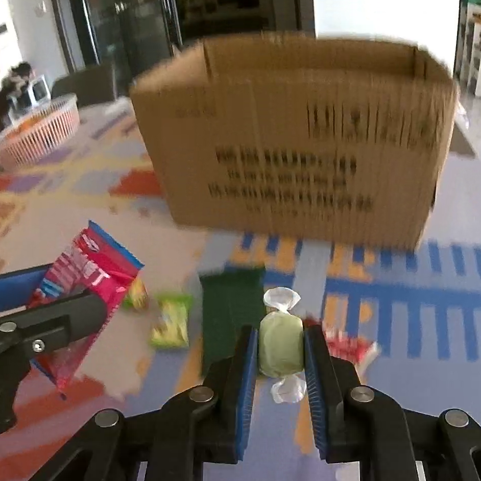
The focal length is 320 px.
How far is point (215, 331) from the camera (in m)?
0.213
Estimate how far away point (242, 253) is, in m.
0.276
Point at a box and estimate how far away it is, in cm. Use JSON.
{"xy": [274, 134], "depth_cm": 20.0}
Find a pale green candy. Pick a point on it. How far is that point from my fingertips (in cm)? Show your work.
Where the fingertips would meet: at (283, 336), depth ≈ 12.9 cm
Pale green candy: at (280, 330), depth ≈ 12.1 cm
Ahead = object depth - fingertip depth = 12.1 - 12.9 = -0.8 cm
Right of the fingertips ≈ -0.1 cm
Down from the fingertips ≈ -0.5 cm
Total distance = √(ahead² + right² + down²) = √((-0.8)² + (-0.1)² + (-0.5)²) = 0.9 cm
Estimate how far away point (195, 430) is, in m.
0.064
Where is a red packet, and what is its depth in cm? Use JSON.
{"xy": [95, 263], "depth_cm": 12.1}
